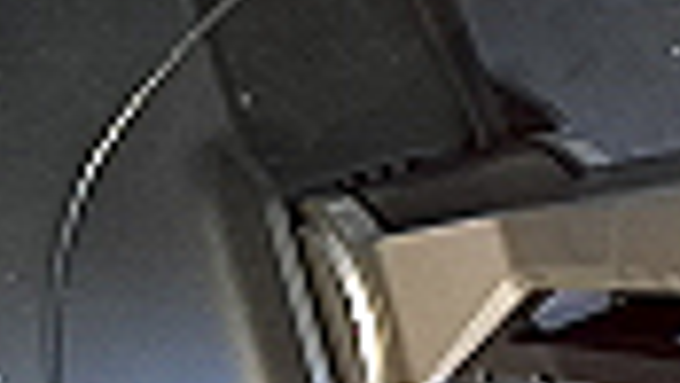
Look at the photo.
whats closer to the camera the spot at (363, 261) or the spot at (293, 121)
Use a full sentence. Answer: Comparing the spot at (363, 261) and the spot at (293, 121), the smaller distance from the camera belongs to the spot at (363, 261).
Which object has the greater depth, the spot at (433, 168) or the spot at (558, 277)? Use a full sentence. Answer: Of the spot at (433, 168) and the spot at (558, 277), the one farther from the camera is the spot at (433, 168).
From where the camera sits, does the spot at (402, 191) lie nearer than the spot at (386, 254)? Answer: no
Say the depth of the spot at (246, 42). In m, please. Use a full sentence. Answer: From the lens, the spot at (246, 42) is about 0.491 metres away.
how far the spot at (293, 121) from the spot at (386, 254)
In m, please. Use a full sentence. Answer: distance from the spot at (293, 121) to the spot at (386, 254) is roughly 0.185 metres
